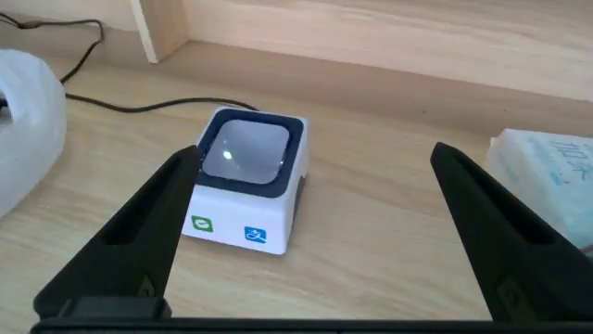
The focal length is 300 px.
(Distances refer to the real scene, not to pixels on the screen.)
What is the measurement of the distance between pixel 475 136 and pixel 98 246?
0.440 m

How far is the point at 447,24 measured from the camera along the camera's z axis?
0.445 m

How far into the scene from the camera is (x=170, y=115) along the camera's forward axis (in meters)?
0.404

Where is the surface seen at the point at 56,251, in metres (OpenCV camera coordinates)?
(-0.204, 0.071, 0.254)

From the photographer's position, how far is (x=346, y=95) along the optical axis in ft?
1.525

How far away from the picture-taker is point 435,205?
1.022ft

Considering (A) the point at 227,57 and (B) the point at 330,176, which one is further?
(A) the point at 227,57

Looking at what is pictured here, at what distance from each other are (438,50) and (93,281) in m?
0.527

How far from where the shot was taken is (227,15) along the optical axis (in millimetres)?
531

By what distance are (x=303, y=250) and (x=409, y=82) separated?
0.367m

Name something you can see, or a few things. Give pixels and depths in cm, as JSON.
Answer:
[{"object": "scanner", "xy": [246, 186], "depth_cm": 23.2}, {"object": "pack", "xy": [547, 176], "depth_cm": 25.3}]

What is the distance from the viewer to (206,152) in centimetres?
25.5

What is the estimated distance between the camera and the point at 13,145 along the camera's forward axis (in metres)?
0.273

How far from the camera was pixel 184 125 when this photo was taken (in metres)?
0.388

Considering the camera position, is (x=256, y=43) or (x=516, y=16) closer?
(x=516, y=16)

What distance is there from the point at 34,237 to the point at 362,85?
17.64 inches

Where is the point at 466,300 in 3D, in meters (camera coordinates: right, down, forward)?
(0.136, 0.106, 0.241)

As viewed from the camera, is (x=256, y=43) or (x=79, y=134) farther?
(x=256, y=43)
